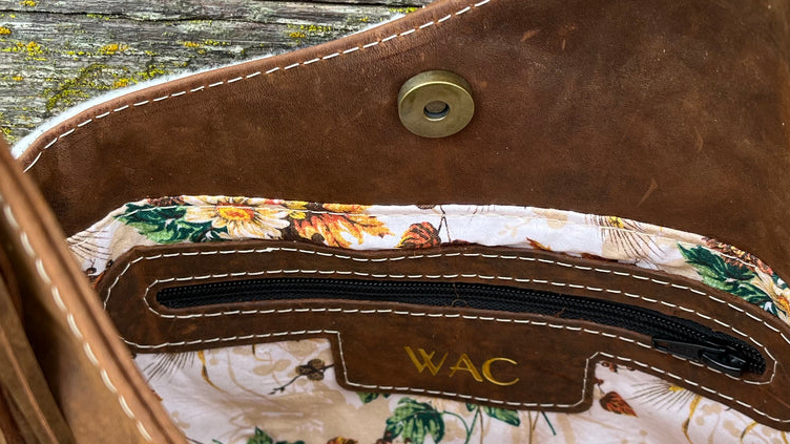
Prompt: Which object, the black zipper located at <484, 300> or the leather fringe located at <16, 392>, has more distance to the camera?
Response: The black zipper

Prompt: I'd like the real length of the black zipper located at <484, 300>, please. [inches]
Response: Roughly 6.9in

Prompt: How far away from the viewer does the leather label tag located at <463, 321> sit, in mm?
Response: Roughly 360mm

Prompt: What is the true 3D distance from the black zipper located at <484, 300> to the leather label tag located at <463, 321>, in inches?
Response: Roughly 0.4in

